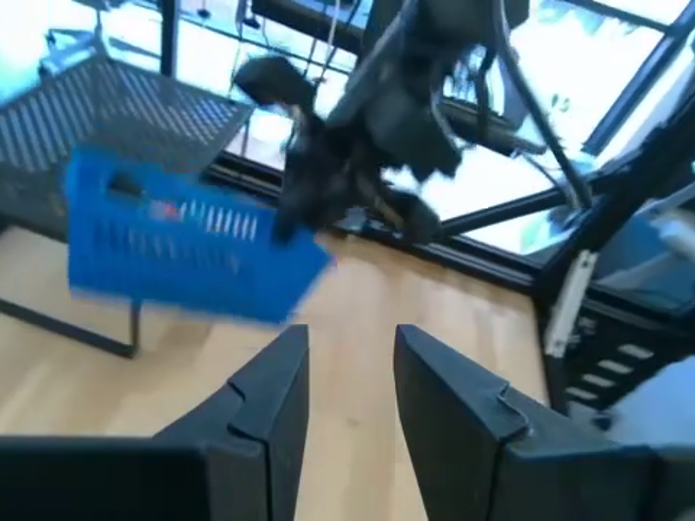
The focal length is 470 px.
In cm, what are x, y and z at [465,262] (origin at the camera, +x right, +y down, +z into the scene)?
(18.2, 0.4, 75.0)

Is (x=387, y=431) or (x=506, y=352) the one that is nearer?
(x=387, y=431)

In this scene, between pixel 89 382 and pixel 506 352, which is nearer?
pixel 89 382

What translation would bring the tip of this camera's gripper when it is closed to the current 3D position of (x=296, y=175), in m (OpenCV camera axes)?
(-0.039, -0.082, 0.231)

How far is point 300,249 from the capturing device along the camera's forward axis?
347 millimetres

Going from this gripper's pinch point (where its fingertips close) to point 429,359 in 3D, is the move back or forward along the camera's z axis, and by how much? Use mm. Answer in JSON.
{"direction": "back", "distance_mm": 25}

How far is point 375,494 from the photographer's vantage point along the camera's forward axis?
46.1 cm

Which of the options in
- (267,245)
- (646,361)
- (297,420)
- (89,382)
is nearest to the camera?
(297,420)

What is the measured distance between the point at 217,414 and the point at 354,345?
0.53 metres

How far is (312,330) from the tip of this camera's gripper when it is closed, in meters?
0.48

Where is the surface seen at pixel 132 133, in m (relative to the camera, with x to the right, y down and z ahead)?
(-0.241, -0.142, 0.504)

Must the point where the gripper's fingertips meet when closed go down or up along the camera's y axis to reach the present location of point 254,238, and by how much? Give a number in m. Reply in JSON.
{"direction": "up", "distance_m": 0.036}

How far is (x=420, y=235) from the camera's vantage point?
38.0 cm

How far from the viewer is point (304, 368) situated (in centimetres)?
8.7

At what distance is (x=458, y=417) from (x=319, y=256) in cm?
28.7

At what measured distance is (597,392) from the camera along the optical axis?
2.792 feet

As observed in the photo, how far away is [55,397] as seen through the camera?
425 millimetres

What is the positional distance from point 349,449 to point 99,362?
0.904 ft

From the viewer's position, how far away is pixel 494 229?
843 mm

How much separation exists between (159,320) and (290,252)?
0.844 feet

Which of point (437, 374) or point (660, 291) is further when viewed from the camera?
point (660, 291)

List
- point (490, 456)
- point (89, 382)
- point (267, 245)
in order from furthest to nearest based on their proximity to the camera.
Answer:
1. point (89, 382)
2. point (267, 245)
3. point (490, 456)

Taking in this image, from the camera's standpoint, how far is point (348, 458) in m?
0.48

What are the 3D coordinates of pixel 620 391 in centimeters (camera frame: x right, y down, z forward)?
(46.3, 22.4, 83.6)

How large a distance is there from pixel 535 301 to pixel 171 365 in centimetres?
55.2

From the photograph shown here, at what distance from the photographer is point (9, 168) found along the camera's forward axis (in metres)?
0.41

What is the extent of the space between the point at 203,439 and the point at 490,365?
62.1 centimetres
